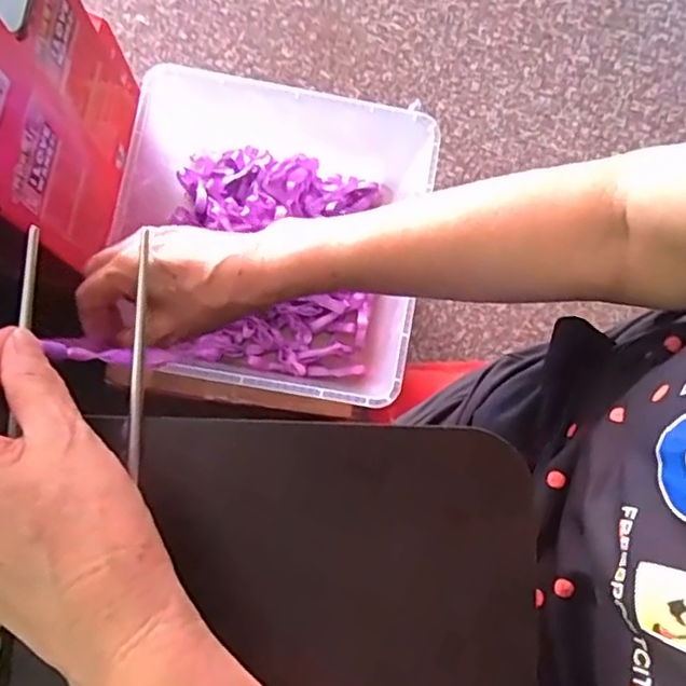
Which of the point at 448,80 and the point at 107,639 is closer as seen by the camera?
the point at 107,639

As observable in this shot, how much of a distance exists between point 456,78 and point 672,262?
0.915 metres

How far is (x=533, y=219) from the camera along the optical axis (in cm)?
35.4

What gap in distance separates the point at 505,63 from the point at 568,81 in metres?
0.117

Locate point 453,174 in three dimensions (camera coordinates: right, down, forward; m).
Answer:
(0.186, -0.285, 1.105)

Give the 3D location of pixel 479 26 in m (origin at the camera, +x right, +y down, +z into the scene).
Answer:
(0.240, -0.557, 1.152)

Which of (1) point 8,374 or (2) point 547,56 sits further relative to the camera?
(2) point 547,56

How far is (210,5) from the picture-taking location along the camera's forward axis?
1155mm

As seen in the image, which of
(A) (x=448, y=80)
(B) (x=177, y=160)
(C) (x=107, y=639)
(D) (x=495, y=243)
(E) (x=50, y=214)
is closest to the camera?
(C) (x=107, y=639)

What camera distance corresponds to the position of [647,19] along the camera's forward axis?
116.6 centimetres

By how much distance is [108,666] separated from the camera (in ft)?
0.683

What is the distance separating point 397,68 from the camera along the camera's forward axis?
1136mm

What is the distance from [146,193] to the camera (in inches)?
30.04

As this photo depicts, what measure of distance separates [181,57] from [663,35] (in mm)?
854

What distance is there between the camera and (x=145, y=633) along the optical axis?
209 millimetres

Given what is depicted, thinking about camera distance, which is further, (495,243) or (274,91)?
(274,91)

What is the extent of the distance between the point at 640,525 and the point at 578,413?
0.133 m

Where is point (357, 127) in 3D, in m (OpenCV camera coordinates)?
(0.016, -0.234, 0.712)

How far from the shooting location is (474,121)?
1.125 meters

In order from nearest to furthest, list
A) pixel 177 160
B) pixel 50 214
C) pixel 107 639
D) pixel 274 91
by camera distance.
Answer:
pixel 107 639 < pixel 50 214 < pixel 274 91 < pixel 177 160

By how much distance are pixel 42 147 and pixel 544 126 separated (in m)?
0.874

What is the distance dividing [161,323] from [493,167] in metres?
0.866

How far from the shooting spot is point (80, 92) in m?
0.604
